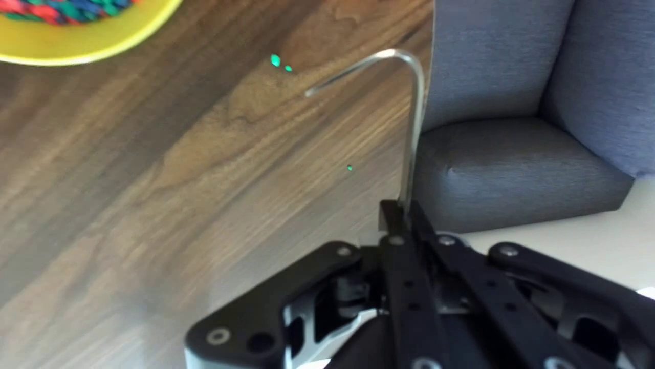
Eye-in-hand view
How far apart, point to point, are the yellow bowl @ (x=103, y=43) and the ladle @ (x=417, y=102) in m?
0.165 m.

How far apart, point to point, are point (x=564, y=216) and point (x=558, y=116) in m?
0.306 m.

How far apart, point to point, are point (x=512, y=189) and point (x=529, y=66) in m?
0.355 m.

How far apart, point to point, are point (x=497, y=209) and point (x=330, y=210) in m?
0.869 m.

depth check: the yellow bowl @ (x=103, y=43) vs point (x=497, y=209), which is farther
Point (x=497, y=209).

